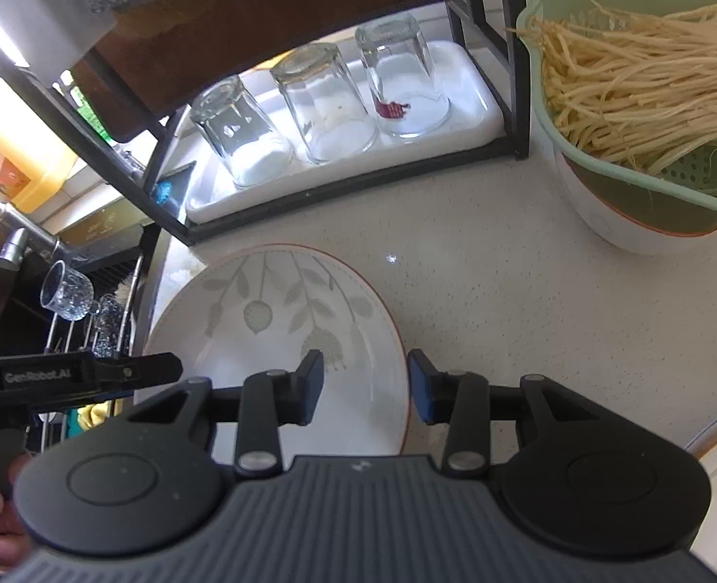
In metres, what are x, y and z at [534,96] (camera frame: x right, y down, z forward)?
(0.078, -0.085, 0.126)

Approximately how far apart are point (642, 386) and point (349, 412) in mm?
169

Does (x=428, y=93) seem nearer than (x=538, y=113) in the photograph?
No

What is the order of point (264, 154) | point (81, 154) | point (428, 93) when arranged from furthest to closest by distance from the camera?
point (264, 154)
point (428, 93)
point (81, 154)

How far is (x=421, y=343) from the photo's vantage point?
20.2 centimetres

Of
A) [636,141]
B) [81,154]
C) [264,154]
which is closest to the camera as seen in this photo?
[636,141]

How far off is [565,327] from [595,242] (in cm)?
6.3

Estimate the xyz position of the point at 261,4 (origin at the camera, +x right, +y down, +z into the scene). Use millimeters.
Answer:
(-69, -199, 180)

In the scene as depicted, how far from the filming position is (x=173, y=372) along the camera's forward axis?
7.43 inches

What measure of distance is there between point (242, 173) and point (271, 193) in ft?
0.175

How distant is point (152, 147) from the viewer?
0.278 m

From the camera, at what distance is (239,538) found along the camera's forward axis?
3.8cm

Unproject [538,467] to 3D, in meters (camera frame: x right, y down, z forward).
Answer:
(0.031, 0.031, 0.051)

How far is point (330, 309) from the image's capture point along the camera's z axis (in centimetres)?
20.2

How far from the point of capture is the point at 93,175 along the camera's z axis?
439 mm

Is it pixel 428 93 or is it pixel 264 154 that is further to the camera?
pixel 264 154

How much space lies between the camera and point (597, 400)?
0.155m

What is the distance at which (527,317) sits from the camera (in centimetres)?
18.7

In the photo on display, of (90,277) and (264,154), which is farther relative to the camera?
(90,277)

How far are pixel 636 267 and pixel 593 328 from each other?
0.055 m

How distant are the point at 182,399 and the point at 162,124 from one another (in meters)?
0.308

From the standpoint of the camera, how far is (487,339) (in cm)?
19.0

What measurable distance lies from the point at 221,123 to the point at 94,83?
0.418ft
